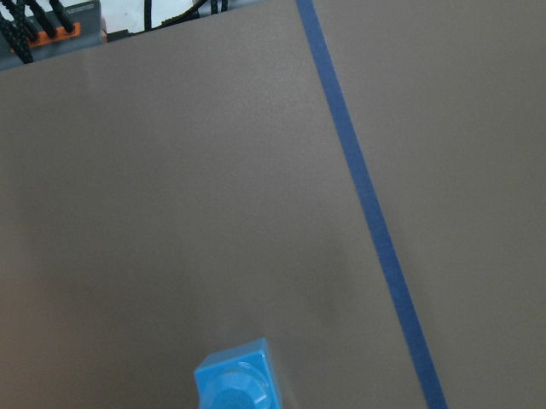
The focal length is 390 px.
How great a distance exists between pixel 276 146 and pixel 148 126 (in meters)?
0.08

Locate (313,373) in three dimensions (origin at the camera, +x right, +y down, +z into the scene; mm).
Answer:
(20, 89, 205)

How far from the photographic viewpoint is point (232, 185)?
0.23 m

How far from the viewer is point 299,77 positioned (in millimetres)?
239

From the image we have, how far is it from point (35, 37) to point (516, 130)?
363mm

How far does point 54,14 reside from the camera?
0.32 meters

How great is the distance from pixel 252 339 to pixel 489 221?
0.15m

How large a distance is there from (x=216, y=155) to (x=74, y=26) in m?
0.20

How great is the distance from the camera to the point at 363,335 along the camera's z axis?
209 millimetres

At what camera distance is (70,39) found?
0.33 metres

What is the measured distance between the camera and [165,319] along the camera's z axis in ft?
0.69

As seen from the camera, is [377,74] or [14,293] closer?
[14,293]

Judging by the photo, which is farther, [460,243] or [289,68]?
[289,68]

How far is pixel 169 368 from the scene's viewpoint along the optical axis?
205mm

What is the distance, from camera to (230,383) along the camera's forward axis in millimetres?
159

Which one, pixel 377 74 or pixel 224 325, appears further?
pixel 377 74

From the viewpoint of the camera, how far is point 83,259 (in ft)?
0.71

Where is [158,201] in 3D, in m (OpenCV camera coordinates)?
(-0.066, -0.001, 0.223)

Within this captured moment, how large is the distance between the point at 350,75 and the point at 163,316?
0.18 metres

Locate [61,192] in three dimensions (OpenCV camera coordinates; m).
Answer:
(-0.121, -0.006, 0.224)

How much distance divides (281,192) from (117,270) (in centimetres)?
10.0
